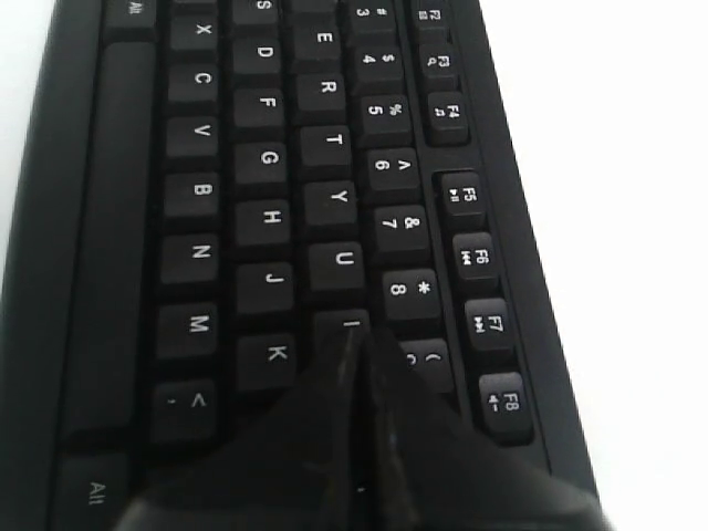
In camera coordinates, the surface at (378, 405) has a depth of 8.3 cm.
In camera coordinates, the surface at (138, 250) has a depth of 14.4 cm.
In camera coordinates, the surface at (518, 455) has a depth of 13.1 cm.
